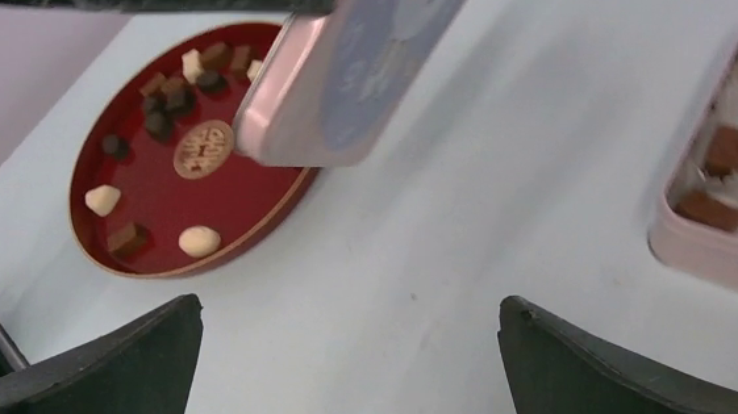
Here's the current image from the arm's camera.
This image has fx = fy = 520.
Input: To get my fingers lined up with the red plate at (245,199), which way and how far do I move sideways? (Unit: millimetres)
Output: 96 mm left
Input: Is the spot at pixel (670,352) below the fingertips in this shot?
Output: yes
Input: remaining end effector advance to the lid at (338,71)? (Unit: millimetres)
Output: 98 mm
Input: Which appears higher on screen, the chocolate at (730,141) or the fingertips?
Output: the chocolate at (730,141)
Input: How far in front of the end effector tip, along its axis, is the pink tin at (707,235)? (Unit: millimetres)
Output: 96 mm
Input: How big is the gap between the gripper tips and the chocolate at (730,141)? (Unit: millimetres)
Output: 301 mm
